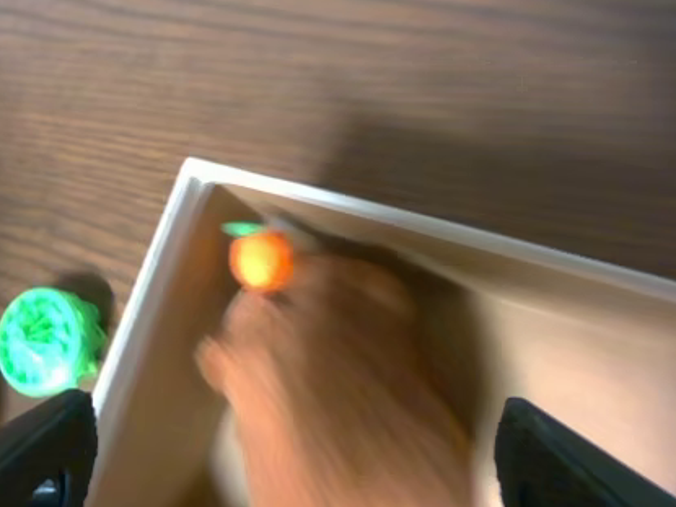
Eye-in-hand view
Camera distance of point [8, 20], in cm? 33.1 cm
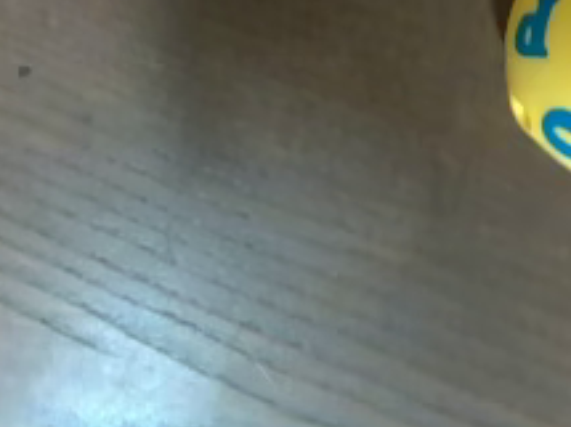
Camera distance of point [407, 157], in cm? 22.7 cm
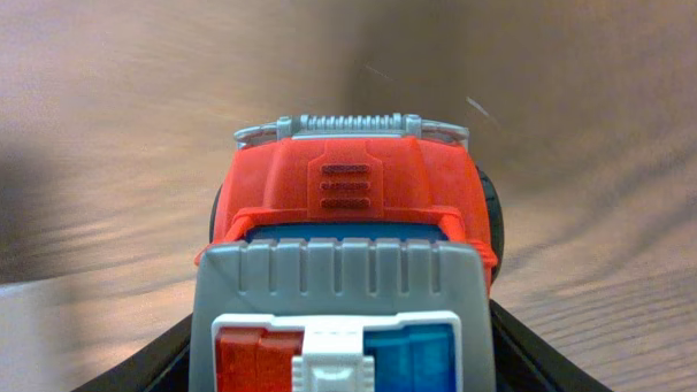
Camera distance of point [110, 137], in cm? 18.9 cm
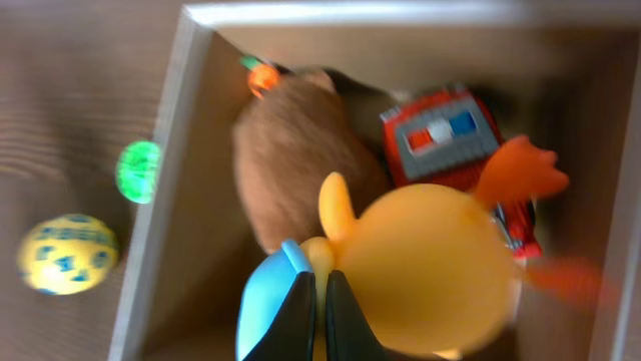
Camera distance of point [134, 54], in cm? 32.0 cm
